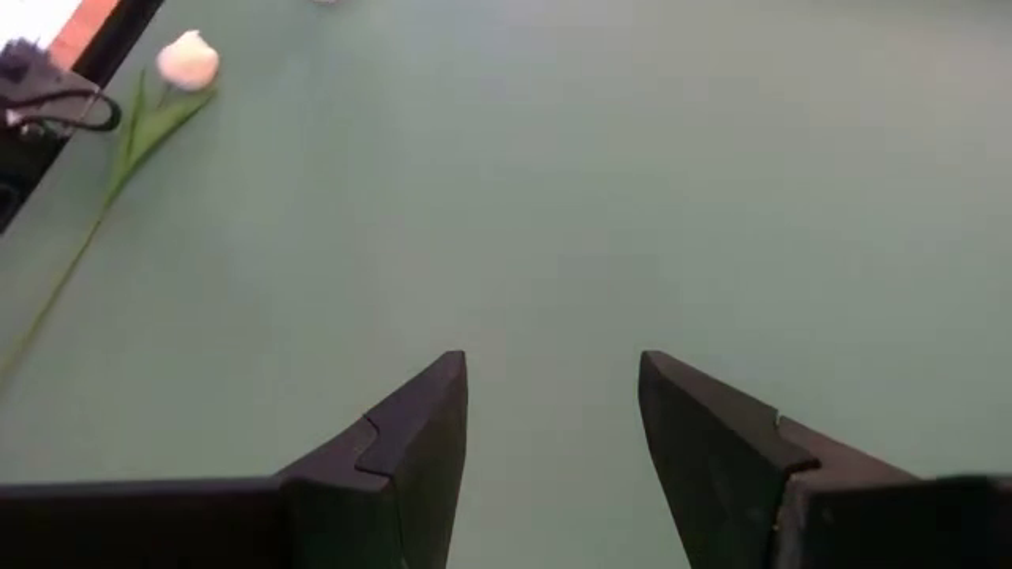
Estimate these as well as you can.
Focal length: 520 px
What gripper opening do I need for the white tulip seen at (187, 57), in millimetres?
43 millimetres
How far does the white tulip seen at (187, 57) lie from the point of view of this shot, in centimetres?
40.9 centimetres
